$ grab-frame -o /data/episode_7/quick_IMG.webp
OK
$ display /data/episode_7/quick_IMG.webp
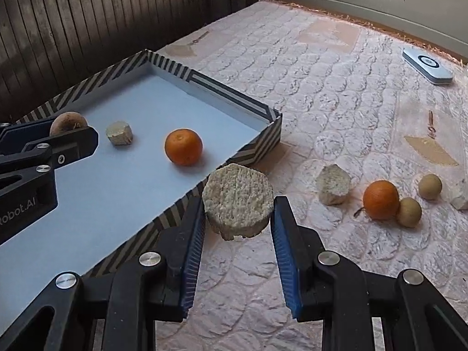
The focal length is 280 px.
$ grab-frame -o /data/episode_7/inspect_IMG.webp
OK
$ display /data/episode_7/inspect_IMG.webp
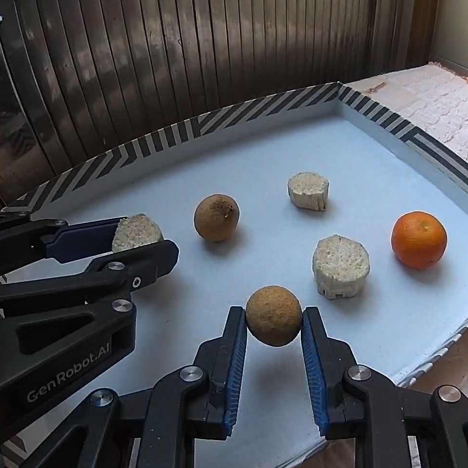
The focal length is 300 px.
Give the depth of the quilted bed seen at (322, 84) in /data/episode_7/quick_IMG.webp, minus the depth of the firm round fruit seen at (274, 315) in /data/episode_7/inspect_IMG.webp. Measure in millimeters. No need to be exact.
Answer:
245 mm
